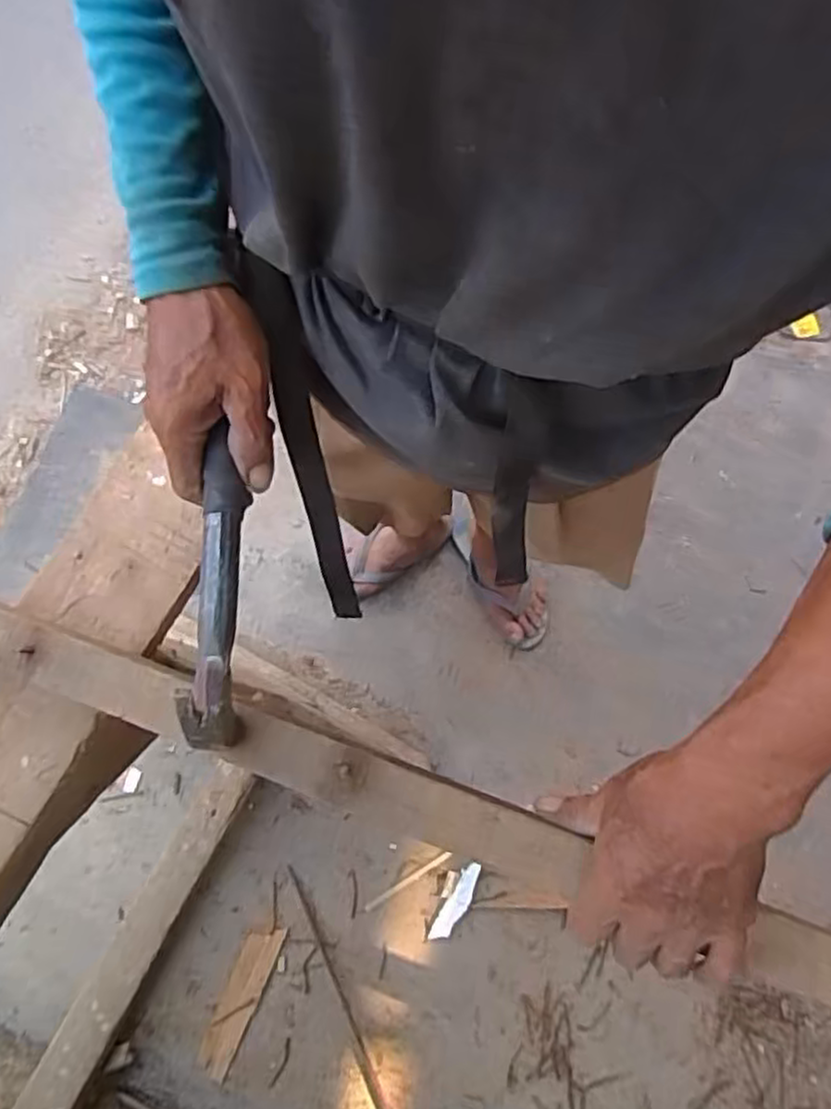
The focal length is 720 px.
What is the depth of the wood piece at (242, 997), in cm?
113.2
